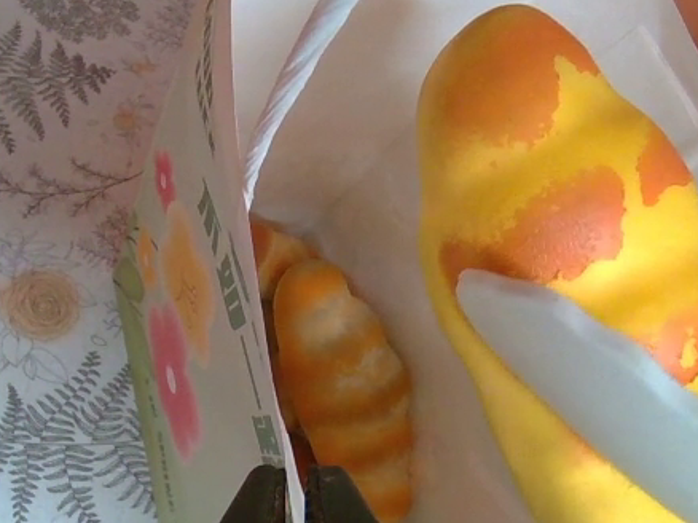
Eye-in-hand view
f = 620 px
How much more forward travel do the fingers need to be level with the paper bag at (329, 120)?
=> Looks like 0.169 m.
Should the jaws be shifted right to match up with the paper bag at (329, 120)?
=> yes
